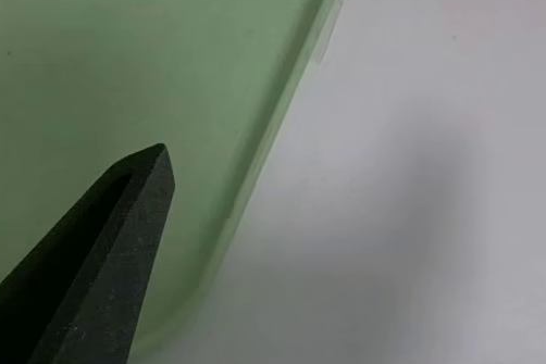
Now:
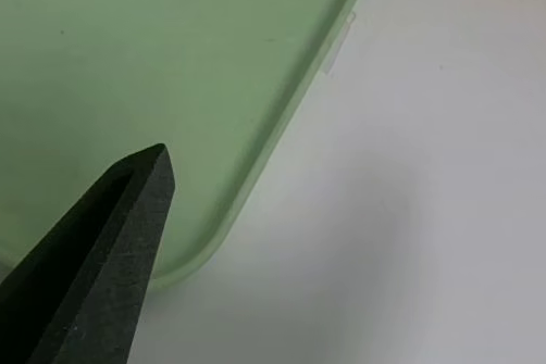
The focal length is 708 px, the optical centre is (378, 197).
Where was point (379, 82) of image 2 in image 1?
[380, 64]
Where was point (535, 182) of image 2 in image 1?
out of view
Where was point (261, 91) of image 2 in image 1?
[244, 94]
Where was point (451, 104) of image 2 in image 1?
[466, 81]
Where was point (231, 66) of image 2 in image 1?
[207, 68]
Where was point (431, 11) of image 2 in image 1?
out of view
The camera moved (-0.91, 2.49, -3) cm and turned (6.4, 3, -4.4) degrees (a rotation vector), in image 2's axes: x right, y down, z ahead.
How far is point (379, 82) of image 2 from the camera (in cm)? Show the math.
Same point in image 1: (380, 64)
Lens distortion: small
With the camera's turn undone = (380, 64) rotated by (-6.4, -3, 4.4) degrees = (350, 144)
Shift in y = 144 − 82 = 62 px
Pixels from centre = 144 − 197 = -53 px
Depth = (focal length × move down − pixels from centre × move ahead) ÷ shift = (708 × 2.49 − (-53) × (-3)) ÷ 62 = (1762.92 − 159) ÷ 62 = 1603.92 ÷ 62 = 25.9 cm
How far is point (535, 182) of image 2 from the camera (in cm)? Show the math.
Same point in image 1: out of view, so can't triangulate
Estimated depth ≈ 26.6 cm
